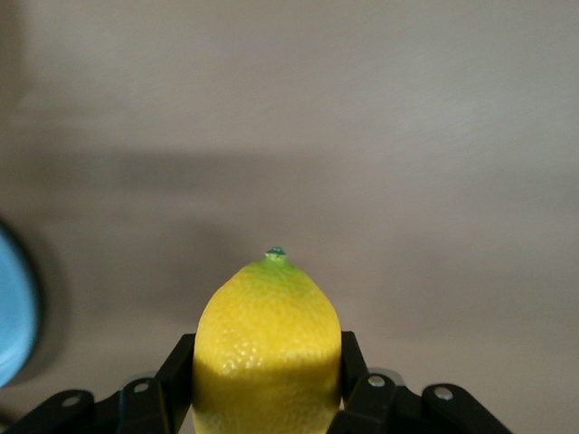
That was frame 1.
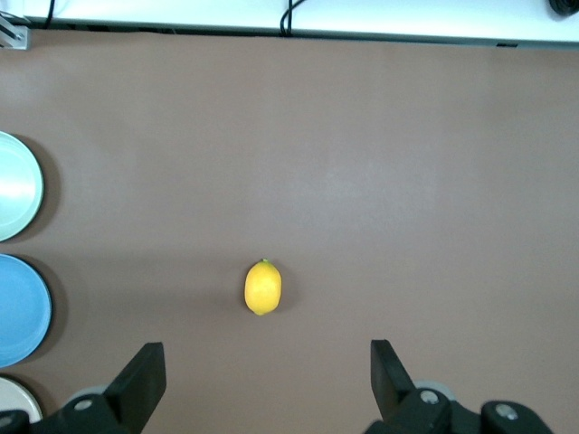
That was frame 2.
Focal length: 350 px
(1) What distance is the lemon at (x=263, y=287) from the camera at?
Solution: Somewhere near 560 mm.
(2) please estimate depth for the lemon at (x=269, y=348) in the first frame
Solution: Maybe 112 mm.
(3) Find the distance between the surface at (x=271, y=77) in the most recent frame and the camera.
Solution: Looks like 624 mm.
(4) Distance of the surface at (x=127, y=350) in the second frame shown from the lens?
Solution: It's 621 mm away.
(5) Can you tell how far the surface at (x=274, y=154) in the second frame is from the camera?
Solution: Looks like 623 mm.
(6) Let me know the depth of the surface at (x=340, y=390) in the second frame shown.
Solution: 618 mm, roughly.
